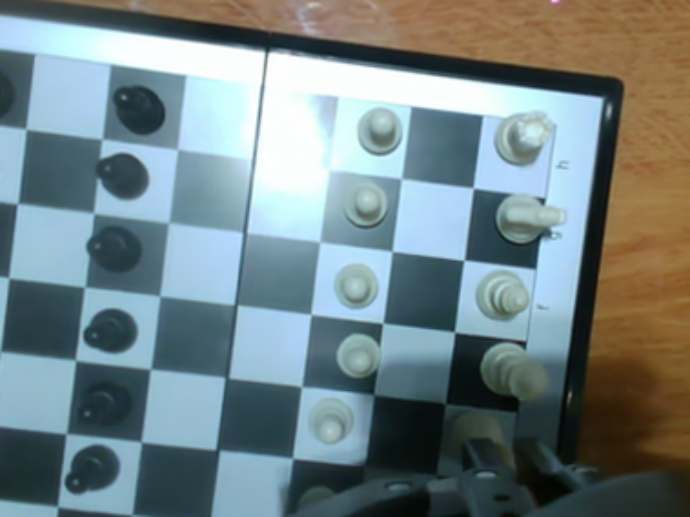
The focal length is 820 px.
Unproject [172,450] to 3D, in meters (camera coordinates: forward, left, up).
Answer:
(0.254, 0.053, -0.059)

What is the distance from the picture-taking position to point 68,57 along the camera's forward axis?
0.827ft

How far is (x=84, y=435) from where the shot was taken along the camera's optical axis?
0.831ft

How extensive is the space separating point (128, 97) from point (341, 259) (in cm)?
7.8

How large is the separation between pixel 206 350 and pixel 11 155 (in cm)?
8.3

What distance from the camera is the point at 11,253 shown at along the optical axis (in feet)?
0.83

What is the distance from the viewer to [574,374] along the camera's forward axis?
0.26 metres

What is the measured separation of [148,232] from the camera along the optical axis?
25.3 cm

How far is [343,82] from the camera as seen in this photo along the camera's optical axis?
0.25 meters

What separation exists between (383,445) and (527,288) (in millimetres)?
66

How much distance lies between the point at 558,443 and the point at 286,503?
87 mm

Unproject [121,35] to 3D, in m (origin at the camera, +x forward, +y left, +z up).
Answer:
(0.252, 0.068, 0.067)

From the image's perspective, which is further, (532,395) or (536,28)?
(536,28)

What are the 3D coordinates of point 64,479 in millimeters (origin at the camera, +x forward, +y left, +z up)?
(253, 85, -67)

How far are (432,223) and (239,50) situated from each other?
0.259ft

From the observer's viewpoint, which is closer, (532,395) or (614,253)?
(532,395)

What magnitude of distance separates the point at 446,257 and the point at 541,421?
0.06 meters

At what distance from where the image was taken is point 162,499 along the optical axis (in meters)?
0.25

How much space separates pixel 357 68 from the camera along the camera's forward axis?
25.3cm

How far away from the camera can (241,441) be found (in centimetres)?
25.4
